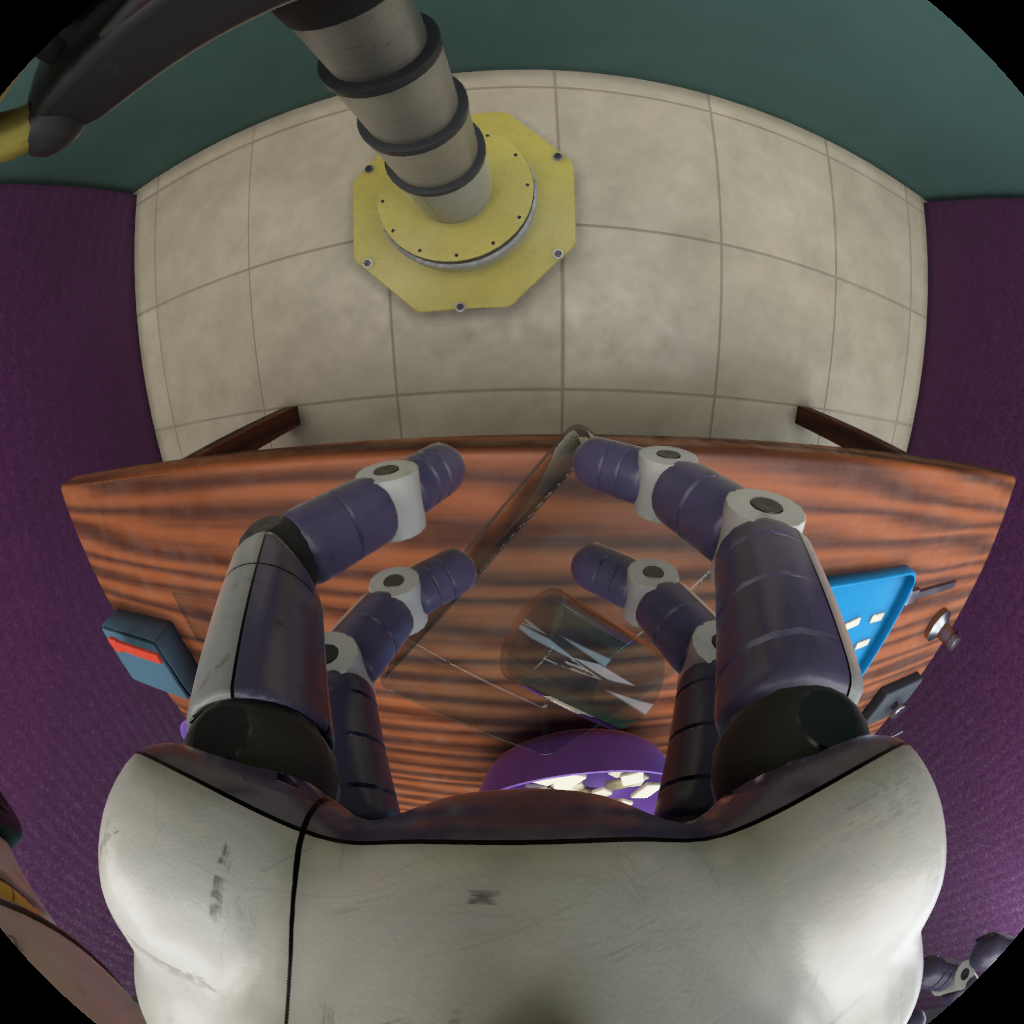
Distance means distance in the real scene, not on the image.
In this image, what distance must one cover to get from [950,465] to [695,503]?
0.615 m

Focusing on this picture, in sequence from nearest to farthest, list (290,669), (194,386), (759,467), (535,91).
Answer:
(290,669), (759,467), (535,91), (194,386)

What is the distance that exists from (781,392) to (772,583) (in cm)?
126.0

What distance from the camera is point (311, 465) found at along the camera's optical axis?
0.329 meters

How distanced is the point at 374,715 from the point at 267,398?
1.212 meters

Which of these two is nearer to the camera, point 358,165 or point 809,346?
point 358,165

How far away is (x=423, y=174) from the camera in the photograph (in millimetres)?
433

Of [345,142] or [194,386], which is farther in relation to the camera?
[194,386]

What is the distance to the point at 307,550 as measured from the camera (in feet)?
0.374

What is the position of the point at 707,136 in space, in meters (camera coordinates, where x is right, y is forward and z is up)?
(0.546, 0.656, 1.048)

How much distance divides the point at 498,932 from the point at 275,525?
120 millimetres

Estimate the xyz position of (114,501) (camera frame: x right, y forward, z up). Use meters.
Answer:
(-0.540, 0.347, 0.014)

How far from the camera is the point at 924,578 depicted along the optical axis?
39.4 centimetres

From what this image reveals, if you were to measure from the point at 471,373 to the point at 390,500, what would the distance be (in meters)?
0.938

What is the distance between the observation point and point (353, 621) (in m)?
0.157

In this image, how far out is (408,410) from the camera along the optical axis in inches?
41.32

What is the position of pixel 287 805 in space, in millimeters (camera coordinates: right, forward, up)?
(-29, 36, -39)

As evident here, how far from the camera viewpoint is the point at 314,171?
71.9 centimetres

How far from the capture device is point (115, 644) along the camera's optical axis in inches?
14.15

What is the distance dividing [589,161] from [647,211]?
0.203 metres

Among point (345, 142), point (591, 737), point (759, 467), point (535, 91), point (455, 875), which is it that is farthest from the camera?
point (345, 142)

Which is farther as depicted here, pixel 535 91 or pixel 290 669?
pixel 535 91

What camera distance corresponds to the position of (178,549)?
1.235 feet
